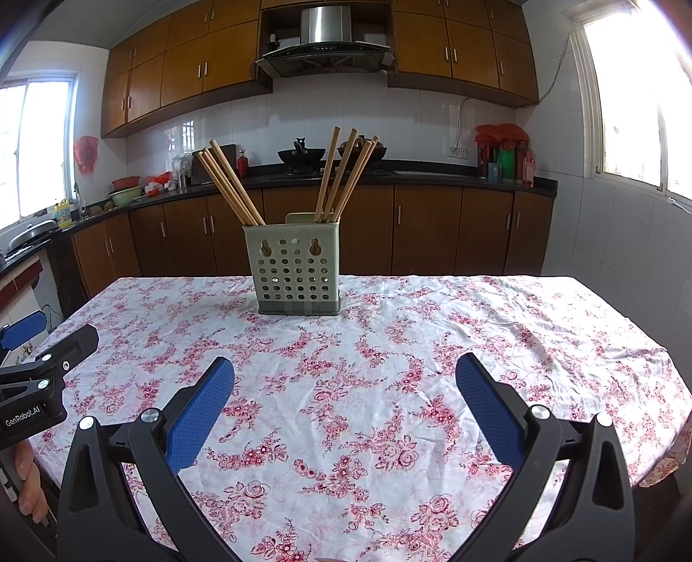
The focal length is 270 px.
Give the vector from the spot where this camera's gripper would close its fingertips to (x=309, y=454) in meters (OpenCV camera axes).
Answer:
(-0.032, 0.110, 0.061)

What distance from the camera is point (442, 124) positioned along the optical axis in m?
1.68

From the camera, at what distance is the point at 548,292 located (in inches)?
17.53

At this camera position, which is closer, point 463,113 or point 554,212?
point 554,212

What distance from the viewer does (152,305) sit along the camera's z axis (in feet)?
1.35

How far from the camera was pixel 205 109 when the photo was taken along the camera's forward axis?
163.9 cm

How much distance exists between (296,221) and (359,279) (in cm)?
17.5

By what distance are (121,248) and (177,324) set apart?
1702mm

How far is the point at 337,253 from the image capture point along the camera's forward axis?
355mm

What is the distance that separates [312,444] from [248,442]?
0.194 feet

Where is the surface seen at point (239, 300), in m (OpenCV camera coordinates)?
(-0.182, 0.034, 0.433)

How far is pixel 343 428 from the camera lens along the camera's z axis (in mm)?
217

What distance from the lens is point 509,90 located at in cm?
122.3

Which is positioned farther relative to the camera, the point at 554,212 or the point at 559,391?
the point at 554,212

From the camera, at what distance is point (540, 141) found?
1.36 meters

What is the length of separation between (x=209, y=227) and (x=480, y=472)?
1.71 meters

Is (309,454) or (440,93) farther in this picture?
(440,93)

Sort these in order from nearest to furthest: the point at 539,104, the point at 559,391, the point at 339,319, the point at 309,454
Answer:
the point at 309,454 → the point at 559,391 → the point at 339,319 → the point at 539,104

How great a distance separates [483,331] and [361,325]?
179mm

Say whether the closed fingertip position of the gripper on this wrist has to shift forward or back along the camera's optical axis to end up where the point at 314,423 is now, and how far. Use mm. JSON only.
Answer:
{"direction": "forward", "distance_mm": 92}

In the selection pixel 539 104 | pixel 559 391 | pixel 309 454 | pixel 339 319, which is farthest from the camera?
pixel 539 104

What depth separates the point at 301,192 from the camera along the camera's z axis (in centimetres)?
140.8

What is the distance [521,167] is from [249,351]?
202.9cm

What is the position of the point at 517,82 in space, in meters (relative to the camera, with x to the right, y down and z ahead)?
(1.207, -1.398, 1.181)

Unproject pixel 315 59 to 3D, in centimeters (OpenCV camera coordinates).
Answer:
(-19.3, -140.8, 125.1)

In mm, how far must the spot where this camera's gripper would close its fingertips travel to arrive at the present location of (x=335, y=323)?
249

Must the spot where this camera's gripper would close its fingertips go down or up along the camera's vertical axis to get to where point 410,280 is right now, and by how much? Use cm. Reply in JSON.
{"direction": "up", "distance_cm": 3.7}
